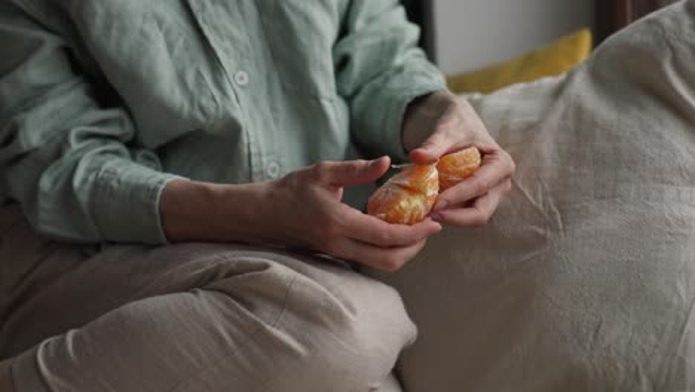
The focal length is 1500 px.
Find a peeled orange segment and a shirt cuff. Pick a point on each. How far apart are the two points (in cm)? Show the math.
Peeled orange segment: at (406, 195), depth ≈ 126.8 cm
Shirt cuff: at (129, 204), depth ≈ 136.5 cm
Gap across the image ≈ 24.7 cm
Depth gap = 136.5 - 126.8 = 9.7 cm
Total distance = sqrt(gap across the image^2 + depth gap^2) = sqrt(24.7^2 + 9.7^2) = 26.5 cm
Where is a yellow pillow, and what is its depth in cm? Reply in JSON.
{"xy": [527, 66], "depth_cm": 183.9}
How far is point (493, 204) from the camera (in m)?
1.359
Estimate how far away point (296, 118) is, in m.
1.488
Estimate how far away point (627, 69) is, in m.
1.419
